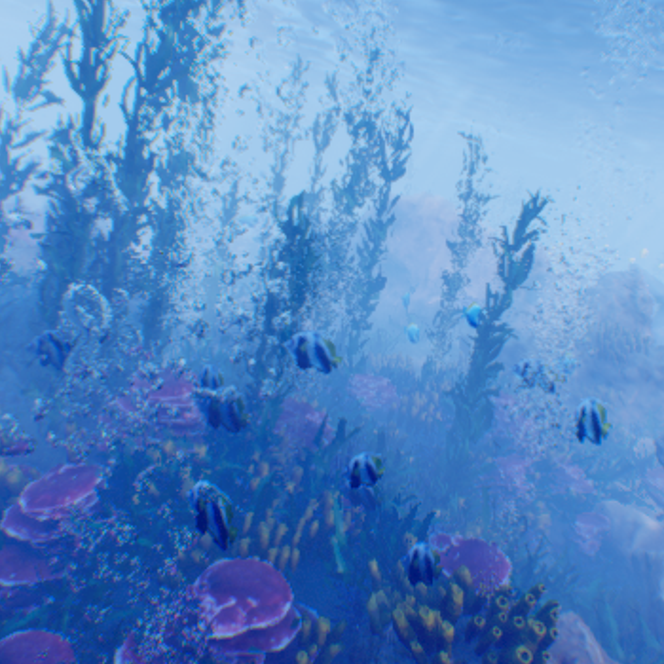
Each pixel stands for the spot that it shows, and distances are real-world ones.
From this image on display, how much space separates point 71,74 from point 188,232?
25709 mm

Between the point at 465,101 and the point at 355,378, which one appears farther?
the point at 465,101

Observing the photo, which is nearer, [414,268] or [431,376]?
[431,376]

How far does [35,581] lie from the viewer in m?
7.61

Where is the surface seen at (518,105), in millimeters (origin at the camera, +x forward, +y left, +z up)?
(38029, -12538, 15210)

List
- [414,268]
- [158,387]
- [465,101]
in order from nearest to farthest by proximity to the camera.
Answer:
[158,387]
[414,268]
[465,101]

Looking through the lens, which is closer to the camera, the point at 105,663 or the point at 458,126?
the point at 105,663

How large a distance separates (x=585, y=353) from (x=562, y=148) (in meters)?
44.2

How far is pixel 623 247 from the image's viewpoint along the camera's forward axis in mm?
55762

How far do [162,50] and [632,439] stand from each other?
13.8m

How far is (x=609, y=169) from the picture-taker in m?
56.6

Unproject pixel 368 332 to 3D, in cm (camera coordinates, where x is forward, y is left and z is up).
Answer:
(2082, -138, 6)

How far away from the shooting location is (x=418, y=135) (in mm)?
76313

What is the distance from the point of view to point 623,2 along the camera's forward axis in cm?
1693

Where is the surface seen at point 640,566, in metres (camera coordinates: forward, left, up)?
(11.16, -5.81, -4.35)

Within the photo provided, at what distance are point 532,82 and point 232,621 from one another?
31437mm

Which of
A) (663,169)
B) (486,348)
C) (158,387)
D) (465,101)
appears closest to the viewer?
(158,387)

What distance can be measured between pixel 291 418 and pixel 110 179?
45884mm

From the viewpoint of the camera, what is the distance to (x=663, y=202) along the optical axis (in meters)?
55.6

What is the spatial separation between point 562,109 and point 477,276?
57.8ft

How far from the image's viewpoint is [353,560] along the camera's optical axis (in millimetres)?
7938

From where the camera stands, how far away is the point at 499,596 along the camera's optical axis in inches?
257

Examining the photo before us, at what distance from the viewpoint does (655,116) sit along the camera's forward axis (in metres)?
31.2
